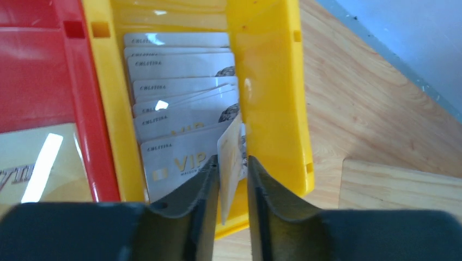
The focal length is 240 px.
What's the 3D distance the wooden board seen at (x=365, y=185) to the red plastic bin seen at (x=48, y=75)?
31.4cm
